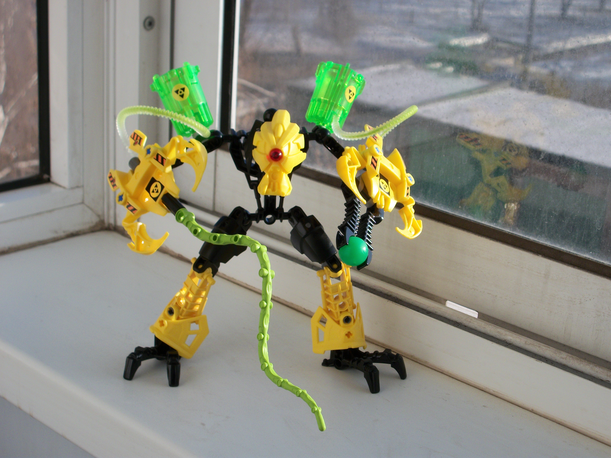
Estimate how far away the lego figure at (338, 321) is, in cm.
70.5
